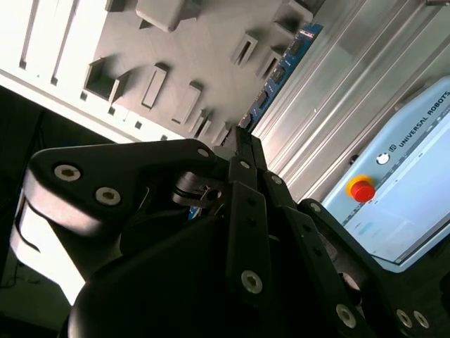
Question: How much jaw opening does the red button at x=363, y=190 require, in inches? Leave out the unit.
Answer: 1.2

